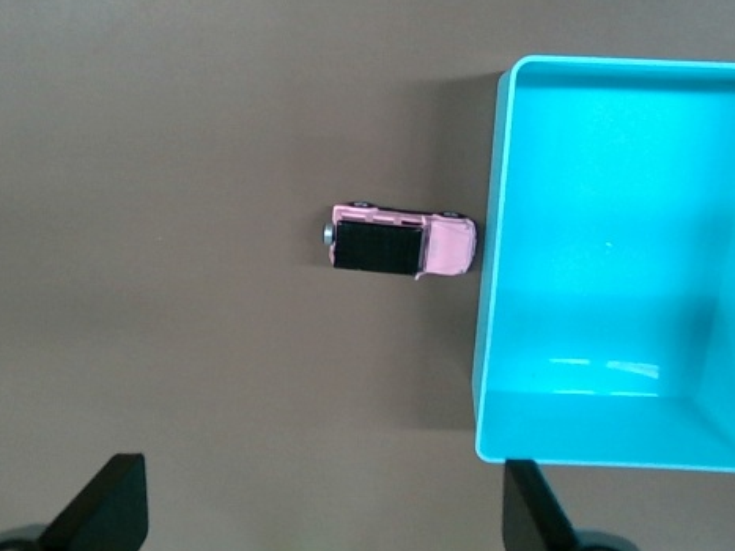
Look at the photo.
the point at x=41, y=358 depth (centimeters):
56
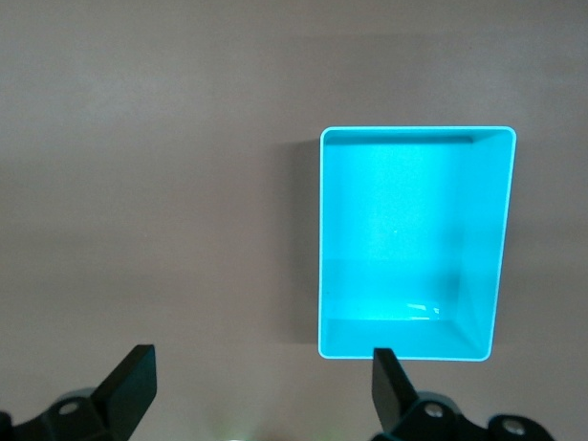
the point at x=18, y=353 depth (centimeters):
63
